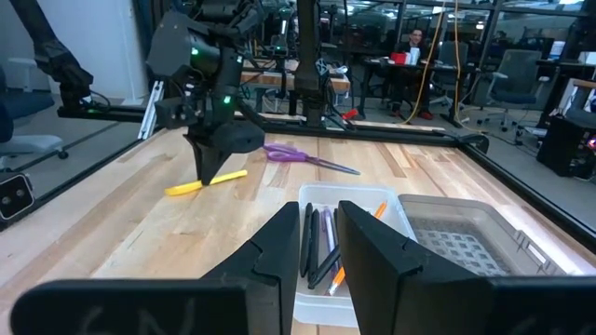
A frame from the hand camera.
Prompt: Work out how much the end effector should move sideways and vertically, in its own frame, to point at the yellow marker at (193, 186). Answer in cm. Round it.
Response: Left 18cm and down 14cm

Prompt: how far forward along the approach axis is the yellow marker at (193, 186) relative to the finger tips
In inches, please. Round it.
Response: 13in

